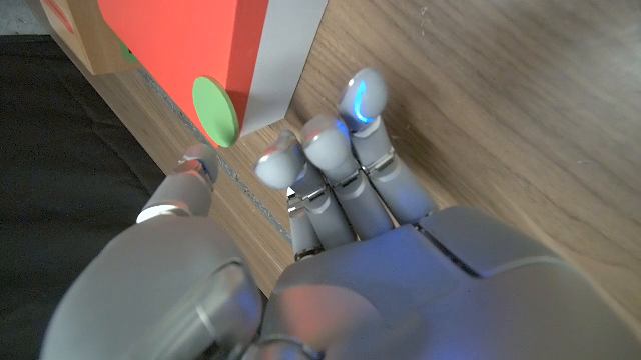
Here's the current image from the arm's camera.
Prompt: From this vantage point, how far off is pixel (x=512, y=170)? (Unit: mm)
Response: 141 mm

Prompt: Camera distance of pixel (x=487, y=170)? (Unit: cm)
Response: 14.9 cm

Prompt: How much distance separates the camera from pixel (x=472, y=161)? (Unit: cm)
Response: 15.2 cm

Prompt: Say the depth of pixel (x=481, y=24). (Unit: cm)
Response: 12.1 cm

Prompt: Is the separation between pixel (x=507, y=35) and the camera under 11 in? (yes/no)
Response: yes

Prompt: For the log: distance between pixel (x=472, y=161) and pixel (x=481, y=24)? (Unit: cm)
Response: 7.4 cm

